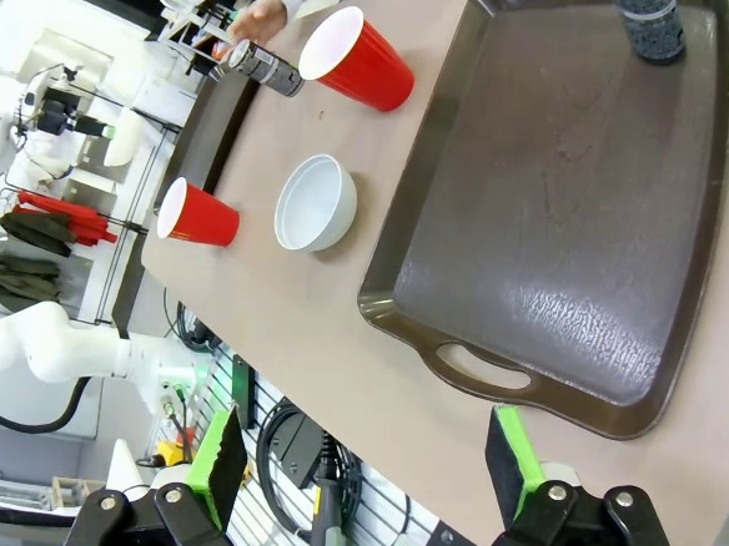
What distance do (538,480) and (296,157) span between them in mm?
594

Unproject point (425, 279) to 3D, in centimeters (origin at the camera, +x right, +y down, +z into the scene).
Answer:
(5.5, 0.6, 40.8)

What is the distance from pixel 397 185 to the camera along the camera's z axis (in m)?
0.42

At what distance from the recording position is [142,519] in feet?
0.28

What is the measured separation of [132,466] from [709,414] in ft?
4.05

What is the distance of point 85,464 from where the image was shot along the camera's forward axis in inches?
158.18

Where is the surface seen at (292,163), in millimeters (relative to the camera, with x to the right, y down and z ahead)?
(-102, -157, 632)

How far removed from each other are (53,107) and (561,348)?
2.871 feet

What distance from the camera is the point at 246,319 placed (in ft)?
2.00

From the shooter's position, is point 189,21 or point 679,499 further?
point 189,21

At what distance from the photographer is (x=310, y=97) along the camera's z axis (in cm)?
65.4

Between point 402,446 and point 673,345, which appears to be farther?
point 402,446

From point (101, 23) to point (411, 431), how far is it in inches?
162.69

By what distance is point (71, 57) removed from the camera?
290.1 cm

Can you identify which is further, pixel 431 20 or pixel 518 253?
pixel 431 20

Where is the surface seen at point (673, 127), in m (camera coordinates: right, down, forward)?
(0.232, -0.111, 0.274)

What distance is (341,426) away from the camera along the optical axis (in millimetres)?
434

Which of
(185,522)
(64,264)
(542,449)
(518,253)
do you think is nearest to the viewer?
(185,522)

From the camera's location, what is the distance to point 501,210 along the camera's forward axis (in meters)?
0.37

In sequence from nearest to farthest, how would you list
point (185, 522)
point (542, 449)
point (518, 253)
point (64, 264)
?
1. point (185, 522)
2. point (542, 449)
3. point (518, 253)
4. point (64, 264)

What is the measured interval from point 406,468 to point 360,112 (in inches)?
16.48

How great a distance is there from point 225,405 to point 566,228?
0.76 metres

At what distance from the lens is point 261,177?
0.69 m
